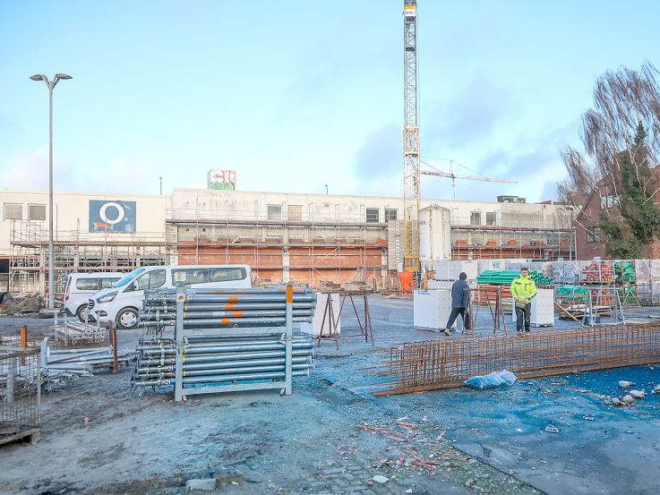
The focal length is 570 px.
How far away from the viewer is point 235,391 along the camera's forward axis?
8.26 m

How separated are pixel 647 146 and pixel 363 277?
79.8 feet

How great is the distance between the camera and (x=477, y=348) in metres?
9.27

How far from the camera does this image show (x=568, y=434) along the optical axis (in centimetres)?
613

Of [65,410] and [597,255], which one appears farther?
[597,255]

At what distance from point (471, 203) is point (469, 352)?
4604 centimetres

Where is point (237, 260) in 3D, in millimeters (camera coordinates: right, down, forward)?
(-7378, 1016, 46407)

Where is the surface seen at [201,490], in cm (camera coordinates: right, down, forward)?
(-106, 203, 483)

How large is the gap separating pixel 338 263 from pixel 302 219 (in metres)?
4.86

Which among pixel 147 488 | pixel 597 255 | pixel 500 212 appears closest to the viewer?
pixel 147 488

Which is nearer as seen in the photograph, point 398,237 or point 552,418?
point 552,418

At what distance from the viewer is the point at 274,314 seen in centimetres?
834

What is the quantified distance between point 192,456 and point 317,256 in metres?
42.8

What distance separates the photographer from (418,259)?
154 feet

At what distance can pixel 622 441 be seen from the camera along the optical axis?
5820mm

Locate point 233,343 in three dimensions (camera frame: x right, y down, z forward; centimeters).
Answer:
(-137, 137, 821)

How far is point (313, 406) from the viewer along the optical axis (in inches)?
302

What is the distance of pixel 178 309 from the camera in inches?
310

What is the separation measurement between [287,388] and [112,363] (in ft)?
12.9

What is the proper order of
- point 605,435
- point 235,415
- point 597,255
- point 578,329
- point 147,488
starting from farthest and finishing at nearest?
point 597,255, point 578,329, point 235,415, point 605,435, point 147,488

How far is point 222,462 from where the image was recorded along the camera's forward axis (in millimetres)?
5523

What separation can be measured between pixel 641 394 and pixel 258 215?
41.6 meters

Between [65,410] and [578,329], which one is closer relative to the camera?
[65,410]
